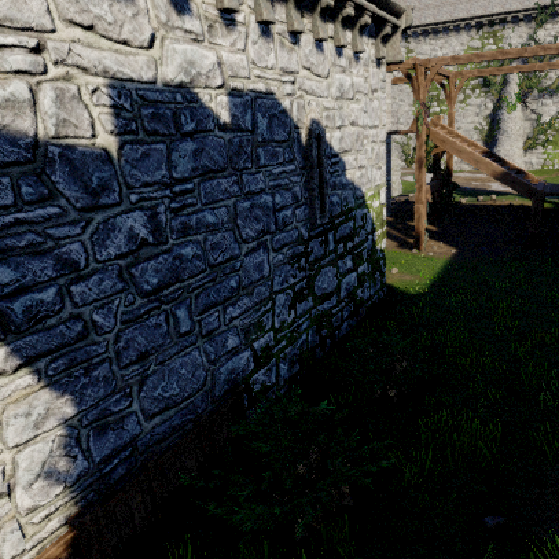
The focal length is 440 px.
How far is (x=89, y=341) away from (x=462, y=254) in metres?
16.3

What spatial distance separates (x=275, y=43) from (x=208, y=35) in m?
1.82

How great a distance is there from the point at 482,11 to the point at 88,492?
1824 inches

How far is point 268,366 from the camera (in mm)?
8998

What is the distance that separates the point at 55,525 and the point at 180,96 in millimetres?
5669

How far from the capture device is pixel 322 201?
32.7 ft

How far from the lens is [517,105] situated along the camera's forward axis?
38.1 meters

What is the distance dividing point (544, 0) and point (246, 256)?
42244 millimetres

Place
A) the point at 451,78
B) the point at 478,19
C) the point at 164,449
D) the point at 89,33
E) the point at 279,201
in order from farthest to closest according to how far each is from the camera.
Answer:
the point at 478,19 > the point at 451,78 > the point at 279,201 > the point at 164,449 > the point at 89,33

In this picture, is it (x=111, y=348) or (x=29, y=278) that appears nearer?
(x=29, y=278)

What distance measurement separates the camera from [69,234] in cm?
524

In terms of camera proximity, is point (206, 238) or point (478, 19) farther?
point (478, 19)

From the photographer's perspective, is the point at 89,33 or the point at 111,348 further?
the point at 111,348

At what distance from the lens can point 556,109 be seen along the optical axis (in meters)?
37.0

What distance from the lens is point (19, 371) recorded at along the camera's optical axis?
497 centimetres

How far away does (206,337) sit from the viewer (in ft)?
24.1

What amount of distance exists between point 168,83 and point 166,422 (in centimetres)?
485

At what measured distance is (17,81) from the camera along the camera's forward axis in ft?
15.2

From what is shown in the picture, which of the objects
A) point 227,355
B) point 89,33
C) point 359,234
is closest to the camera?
point 89,33

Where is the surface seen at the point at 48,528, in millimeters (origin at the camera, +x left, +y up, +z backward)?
(2643, -2893, -5444)

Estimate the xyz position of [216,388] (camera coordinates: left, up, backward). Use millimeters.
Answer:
(1037, -1859, -7702)

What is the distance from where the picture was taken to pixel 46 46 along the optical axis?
481 cm

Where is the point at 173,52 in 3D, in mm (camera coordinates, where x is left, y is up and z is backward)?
(1398, 3084, -6161)
